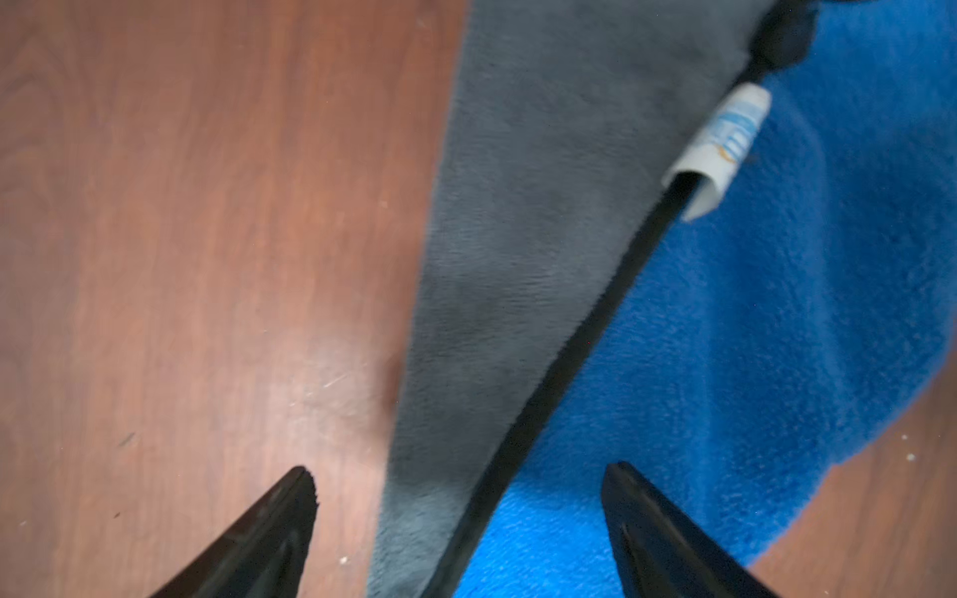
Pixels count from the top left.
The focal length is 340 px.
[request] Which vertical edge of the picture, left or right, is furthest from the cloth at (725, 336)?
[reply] left
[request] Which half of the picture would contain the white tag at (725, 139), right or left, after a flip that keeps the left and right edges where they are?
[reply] right
